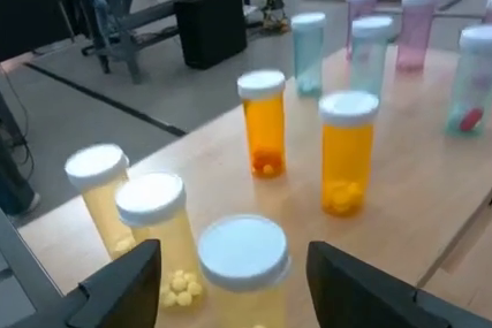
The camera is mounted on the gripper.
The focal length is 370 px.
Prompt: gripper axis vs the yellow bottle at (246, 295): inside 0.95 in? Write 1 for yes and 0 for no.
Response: 1

